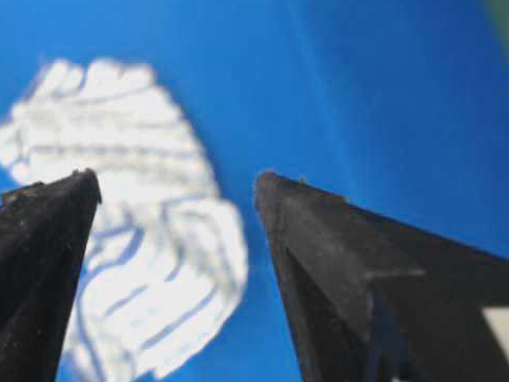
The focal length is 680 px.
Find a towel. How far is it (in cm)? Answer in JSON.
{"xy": [129, 132], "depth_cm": 44.1}
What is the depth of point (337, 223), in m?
0.106
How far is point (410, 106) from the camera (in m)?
0.477
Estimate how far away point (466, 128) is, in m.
0.476
